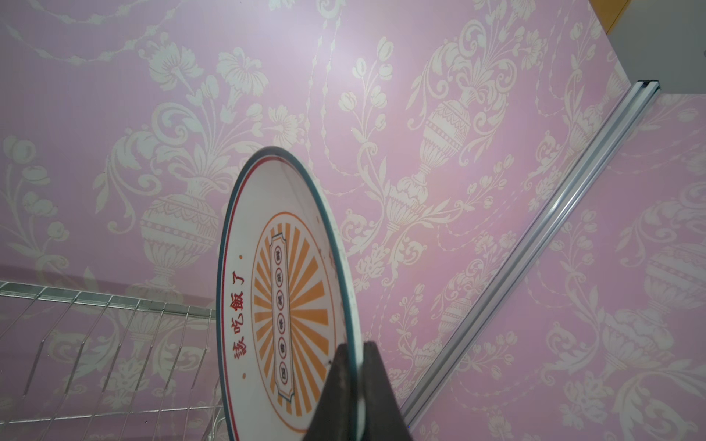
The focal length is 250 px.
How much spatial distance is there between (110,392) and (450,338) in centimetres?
63.2

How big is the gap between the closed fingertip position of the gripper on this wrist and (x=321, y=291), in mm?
34

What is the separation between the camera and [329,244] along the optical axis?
9.0 cm

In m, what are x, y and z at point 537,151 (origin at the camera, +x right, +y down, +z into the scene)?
(0.342, -0.112, 0.464)

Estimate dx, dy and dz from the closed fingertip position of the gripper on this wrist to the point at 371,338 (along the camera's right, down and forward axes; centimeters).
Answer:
(3.6, 18.5, 41.3)

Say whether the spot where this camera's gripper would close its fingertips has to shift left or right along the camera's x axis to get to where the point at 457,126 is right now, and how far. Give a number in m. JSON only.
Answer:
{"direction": "right", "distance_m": 0.162}

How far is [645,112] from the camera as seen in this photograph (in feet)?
1.543

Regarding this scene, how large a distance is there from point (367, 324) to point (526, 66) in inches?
19.55

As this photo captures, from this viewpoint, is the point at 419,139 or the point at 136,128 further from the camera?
the point at 419,139

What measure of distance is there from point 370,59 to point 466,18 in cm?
14.8

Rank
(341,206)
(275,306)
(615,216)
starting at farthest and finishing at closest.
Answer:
1. (615,216)
2. (341,206)
3. (275,306)

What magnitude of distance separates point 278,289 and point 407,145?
29.2 cm

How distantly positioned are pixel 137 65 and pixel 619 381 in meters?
0.754

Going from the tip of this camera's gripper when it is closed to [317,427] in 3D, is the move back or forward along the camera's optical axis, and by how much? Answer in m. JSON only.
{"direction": "back", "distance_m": 0.035}

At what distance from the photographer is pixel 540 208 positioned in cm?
52.8

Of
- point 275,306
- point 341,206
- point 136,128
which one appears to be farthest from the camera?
point 341,206

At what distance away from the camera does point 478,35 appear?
34.8cm

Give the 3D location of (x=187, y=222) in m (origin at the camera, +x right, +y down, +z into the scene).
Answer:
(-0.211, 0.009, 0.312)

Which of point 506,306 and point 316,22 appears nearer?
point 316,22

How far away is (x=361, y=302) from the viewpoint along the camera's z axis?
46.1 centimetres

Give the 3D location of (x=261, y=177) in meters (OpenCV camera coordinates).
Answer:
(-0.057, -0.022, 0.151)

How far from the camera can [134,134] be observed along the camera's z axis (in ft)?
0.864

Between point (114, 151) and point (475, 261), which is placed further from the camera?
point (475, 261)

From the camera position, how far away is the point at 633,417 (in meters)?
0.368

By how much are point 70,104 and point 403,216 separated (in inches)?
16.23

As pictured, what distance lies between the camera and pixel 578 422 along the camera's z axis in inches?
16.16

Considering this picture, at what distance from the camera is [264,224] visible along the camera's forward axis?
15.9 cm
